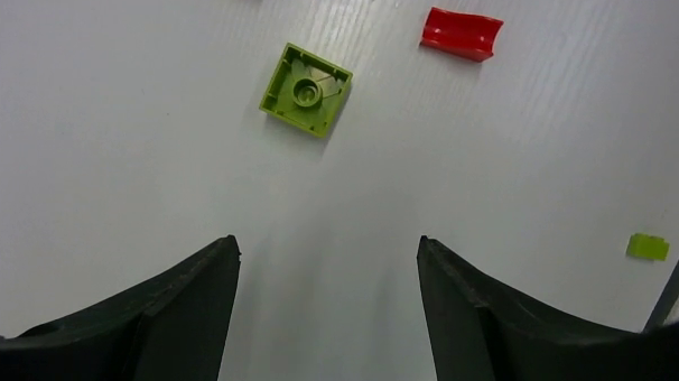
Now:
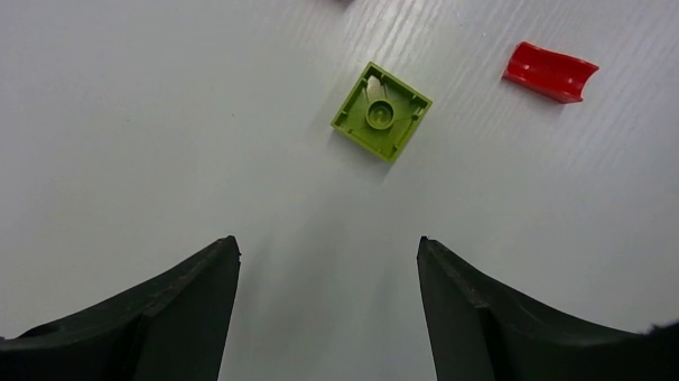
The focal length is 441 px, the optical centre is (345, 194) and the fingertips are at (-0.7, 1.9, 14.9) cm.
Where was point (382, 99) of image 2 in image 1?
[305, 78]
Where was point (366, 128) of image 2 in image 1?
[297, 108]
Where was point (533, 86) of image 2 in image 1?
[448, 48]
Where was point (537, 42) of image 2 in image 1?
[446, 6]
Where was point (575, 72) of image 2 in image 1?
[484, 29]
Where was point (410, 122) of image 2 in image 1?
[338, 97]
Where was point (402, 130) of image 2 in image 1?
[332, 106]
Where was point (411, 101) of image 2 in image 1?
[334, 76]
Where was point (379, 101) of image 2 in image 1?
[302, 80]
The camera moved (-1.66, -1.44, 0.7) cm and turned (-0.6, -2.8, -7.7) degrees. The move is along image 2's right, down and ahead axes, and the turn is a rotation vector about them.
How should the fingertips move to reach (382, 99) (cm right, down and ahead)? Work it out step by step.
In image 1: (305, 78)
Lens distortion: small
Without the rotation = (305, 78) rotated by (0.6, 2.8, 7.7) degrees = (343, 70)
Disparity in x = 343 - 382 = -39 px
Pixels from centre = 343 - 345 = -2 px
Depth = (focal length · move right - pixels from centre · move ahead) / disparity = (441 · (-1.66) - (-2) · 0.7) / (-39) = (-732.06 - (-1.4)) / (-39) = -730.66 / (-39) = 18.7 cm
Right of the camera = (x - centre x) · depth / focal length = (382 - 345) · 18.7 / 441 = 1.6 cm
Down from the camera = (y - centre y) · depth / focal length = (99 - 194) · 18.7 / 441 = -4.0 cm
From the fingertips = (right, down, depth) - fingertips = (1.6, -4.0, 18.7) - (-0.7, 1.9, 14.9) = (2.3, -5.9, 3.8) cm
Between the fingers? no
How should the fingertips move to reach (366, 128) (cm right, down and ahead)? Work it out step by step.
In image 1: (297, 108)
Lens distortion: small
Without the rotation = (297, 108) rotated by (0.6, 2.8, 7.7) degrees = (331, 99)
Disparity in x = 331 - 366 = -35 px
Pixels from centre = 331 - 345 = -14 px
Depth = (focal length · move right - pixels from centre · move ahead) / disparity = (441 · (-1.66) - (-14) · 0.7) / (-35) = (-732.06 - (-9.8)) / (-35) = -722.26 / (-35) = 20.6 cm
Right of the camera = (x - centre x) · depth / focal length = (366 - 345) · 20.6 / 441 = 1.0 cm
Down from the camera = (y - centre y) · depth / focal length = (128 - 194) · 20.6 / 441 = -3.1 cm
From the fingertips = (right, down, depth) - fingertips = (1.0, -3.1, 20.6) - (-0.7, 1.9, 14.9) = (1.7, -5.0, 5.7) cm
Between the fingers? no
